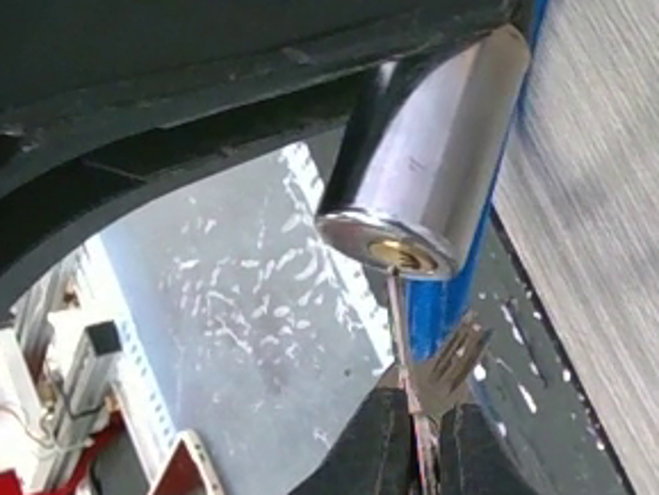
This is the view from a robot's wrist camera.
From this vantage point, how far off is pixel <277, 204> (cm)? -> It's 56.8 cm away.
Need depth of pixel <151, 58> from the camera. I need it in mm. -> About 143 mm from the camera.
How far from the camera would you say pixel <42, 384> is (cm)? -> I'd estimate 106.1 cm.
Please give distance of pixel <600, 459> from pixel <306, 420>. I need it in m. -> They're about 0.247 m apart.
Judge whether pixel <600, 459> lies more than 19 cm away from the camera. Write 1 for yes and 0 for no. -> 1
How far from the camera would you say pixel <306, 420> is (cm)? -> 59.7 cm from the camera.
